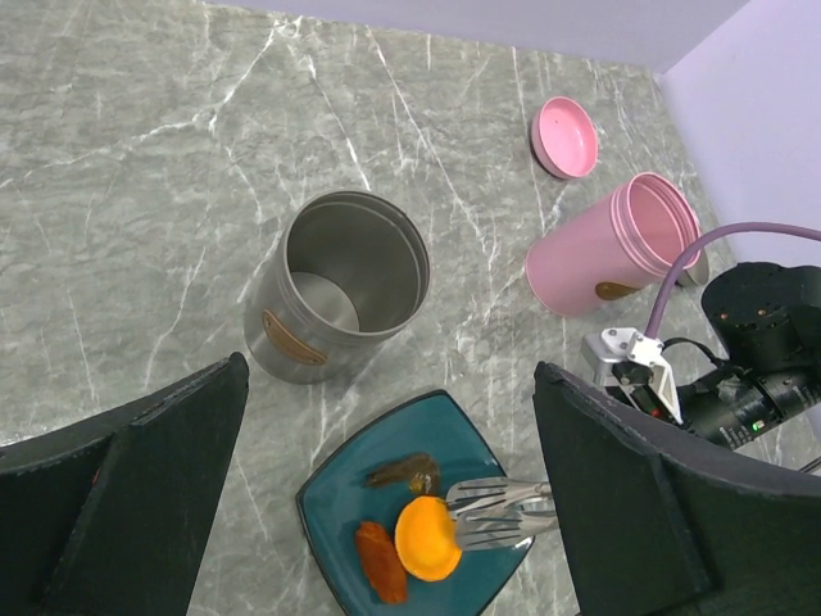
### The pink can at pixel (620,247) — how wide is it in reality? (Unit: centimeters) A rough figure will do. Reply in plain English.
The pink can at pixel (620,247) is approximately 10 centimetres in width.

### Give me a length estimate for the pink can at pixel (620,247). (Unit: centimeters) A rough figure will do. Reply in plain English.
At full length, the pink can at pixel (620,247) measures close to 18 centimetres.

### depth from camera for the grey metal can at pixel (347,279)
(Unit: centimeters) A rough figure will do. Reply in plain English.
The picture puts the grey metal can at pixel (347,279) at a depth of 45 centimetres.

